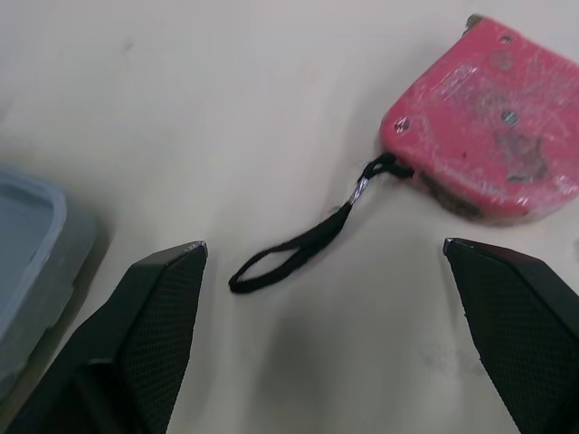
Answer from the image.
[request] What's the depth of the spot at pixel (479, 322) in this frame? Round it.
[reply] 3 inches
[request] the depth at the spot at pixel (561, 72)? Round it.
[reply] 4 inches
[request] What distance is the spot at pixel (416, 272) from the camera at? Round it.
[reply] 4 inches
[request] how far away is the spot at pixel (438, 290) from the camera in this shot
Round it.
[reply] 4 inches
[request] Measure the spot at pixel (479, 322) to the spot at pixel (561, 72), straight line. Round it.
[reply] 3 inches
